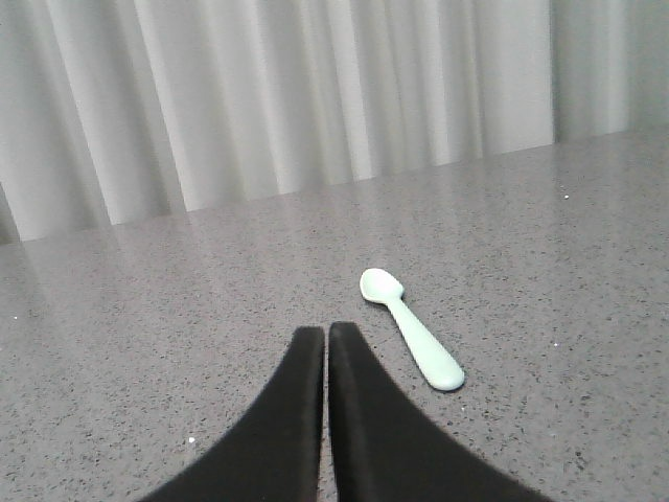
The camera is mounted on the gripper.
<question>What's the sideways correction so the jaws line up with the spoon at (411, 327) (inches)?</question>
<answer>Around 2.6 in to the right.</answer>
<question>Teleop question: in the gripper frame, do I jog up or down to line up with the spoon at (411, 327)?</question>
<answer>The gripper should go down.</answer>
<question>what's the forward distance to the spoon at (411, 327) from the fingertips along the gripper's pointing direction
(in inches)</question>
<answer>Approximately 8.3 in.</answer>
